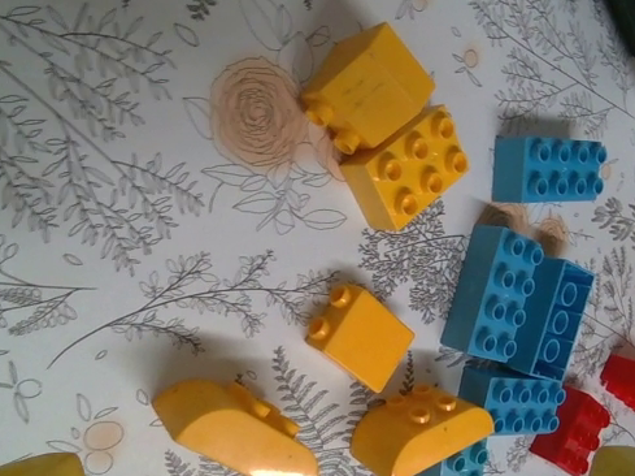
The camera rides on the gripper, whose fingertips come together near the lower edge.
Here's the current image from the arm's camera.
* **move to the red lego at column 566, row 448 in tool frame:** 5.6 inches right, 5.8 inches down, 6.4 inches forward.
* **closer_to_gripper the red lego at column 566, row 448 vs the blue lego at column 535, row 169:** The blue lego.
